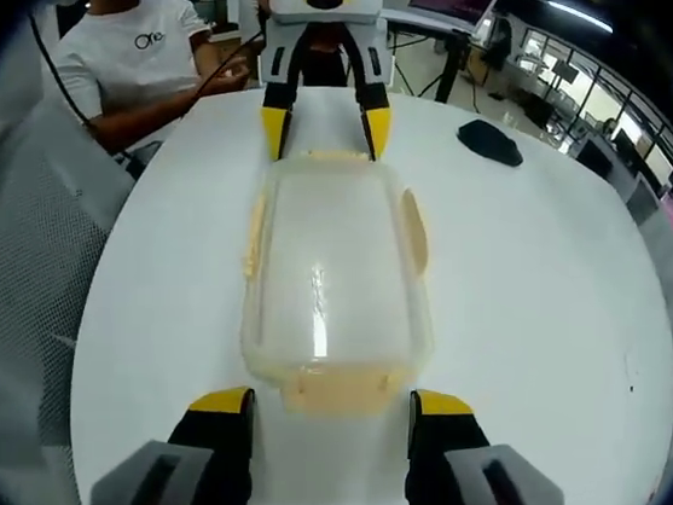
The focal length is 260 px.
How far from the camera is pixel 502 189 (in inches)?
9.73

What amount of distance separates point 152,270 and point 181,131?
0.218 metres

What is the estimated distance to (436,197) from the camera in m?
0.220

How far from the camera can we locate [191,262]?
0.162m

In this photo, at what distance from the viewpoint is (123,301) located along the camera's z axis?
0.138 meters

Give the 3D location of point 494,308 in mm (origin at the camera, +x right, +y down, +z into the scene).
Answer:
(120, 41, 162)

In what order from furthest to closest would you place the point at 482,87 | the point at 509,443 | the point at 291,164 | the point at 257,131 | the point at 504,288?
the point at 482,87, the point at 257,131, the point at 291,164, the point at 504,288, the point at 509,443

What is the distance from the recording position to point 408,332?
0.145 meters

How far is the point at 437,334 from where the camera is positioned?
0.490 ft

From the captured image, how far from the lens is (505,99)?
3079 millimetres

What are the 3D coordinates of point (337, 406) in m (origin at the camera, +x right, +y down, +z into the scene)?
(0.001, 0.081, 0.117)

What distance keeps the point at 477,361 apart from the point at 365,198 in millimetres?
149

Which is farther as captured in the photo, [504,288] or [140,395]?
[504,288]

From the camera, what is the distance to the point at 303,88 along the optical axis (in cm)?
34.3

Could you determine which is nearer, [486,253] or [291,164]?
[486,253]

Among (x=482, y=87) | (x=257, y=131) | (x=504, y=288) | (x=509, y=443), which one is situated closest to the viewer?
(x=509, y=443)

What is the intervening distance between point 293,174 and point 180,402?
0.634 feet

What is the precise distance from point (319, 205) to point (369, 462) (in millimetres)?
178

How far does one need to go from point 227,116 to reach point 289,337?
0.979 ft

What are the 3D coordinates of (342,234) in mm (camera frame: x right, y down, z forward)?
(4, -12, 180)

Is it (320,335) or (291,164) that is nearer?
(320,335)

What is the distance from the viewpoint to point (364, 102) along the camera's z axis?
0.589 ft

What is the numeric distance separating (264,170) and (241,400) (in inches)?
7.56
